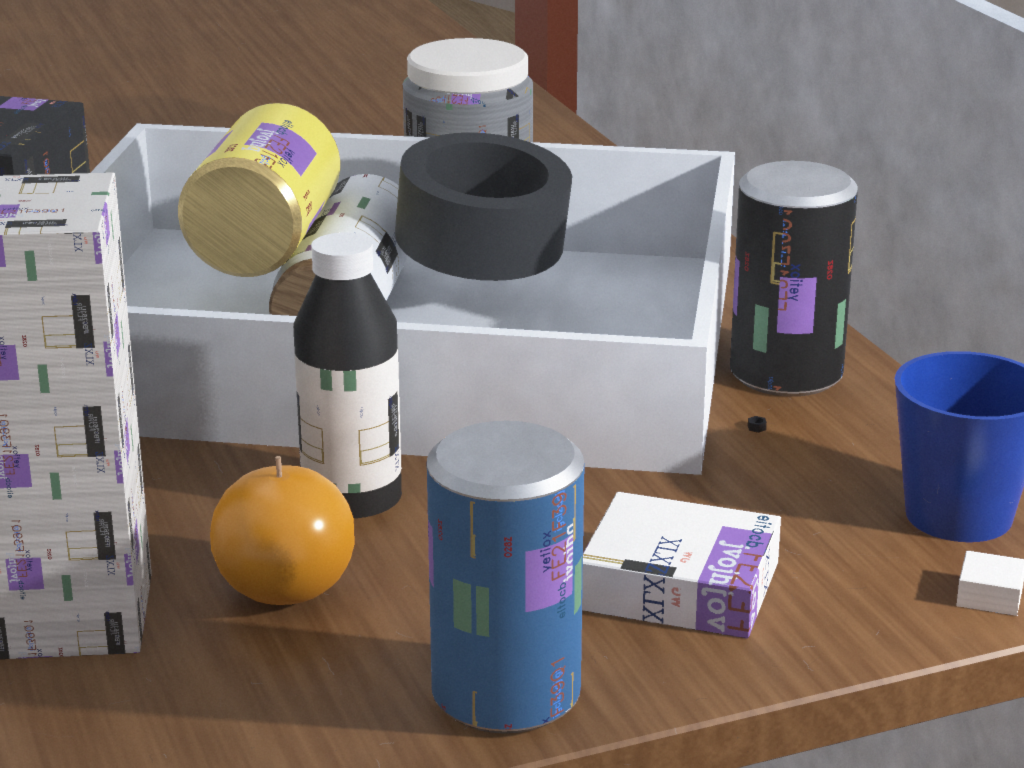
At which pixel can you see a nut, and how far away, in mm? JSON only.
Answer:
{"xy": [757, 424], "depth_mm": 1139}

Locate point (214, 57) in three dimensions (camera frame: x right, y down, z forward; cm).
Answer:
(-25.5, -28.0, 176.7)

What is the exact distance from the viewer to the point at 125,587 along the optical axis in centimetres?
92.8

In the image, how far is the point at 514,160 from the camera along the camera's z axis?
1.28 m

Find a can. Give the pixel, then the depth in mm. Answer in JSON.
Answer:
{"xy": [505, 575], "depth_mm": 849}

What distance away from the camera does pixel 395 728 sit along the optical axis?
2.928 ft

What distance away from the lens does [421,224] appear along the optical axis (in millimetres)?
1226

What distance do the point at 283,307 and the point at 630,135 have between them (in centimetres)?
98.2

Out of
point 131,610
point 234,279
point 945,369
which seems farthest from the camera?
point 234,279

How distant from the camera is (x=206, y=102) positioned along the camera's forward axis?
1.66m

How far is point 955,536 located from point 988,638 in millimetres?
88

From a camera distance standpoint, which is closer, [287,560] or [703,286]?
[287,560]

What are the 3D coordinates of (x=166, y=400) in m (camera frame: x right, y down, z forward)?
(-0.189, 0.009, 1.125)

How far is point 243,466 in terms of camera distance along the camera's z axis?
1.11 meters

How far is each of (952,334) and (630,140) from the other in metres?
0.61

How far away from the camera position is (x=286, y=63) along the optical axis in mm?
1752

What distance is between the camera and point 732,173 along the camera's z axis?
4.296 feet

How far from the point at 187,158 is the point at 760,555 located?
57.8cm

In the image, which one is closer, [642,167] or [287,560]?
[287,560]
